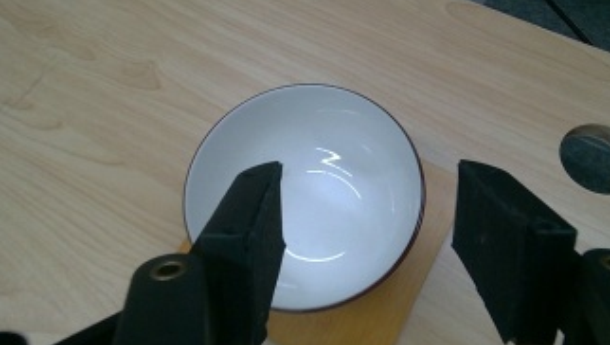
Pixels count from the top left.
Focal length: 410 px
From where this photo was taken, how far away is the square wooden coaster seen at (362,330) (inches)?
9.1 in.

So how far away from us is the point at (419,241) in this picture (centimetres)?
24.6 cm.

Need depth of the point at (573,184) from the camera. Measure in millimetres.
248 mm.

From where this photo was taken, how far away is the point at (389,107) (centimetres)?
28.8 cm.

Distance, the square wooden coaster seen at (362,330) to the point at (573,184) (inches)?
6.3 in.

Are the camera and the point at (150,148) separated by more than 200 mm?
Yes.

